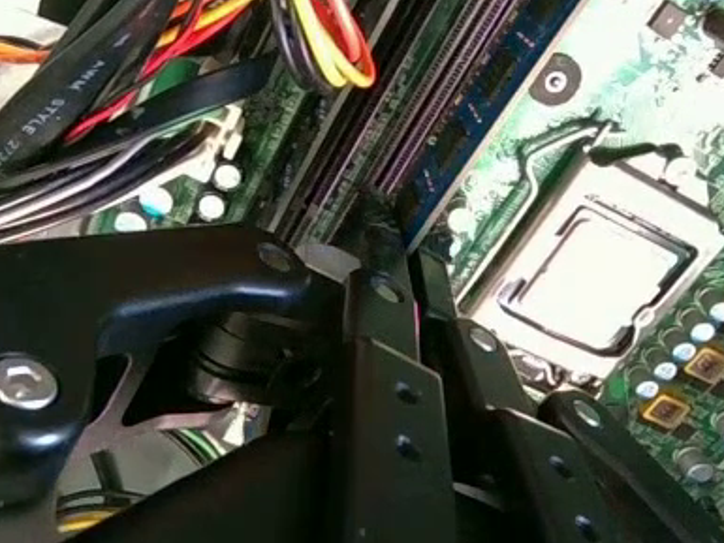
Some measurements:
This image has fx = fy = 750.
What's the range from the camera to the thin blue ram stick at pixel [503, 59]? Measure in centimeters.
15.8 centimeters
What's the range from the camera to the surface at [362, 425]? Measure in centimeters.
8.3 centimeters
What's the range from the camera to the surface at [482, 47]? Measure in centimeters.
16.2 centimeters
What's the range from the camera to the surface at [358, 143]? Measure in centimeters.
17.3 centimeters
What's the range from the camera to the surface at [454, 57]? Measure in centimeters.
16.2 centimeters
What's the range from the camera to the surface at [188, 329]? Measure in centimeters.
10.6 centimeters
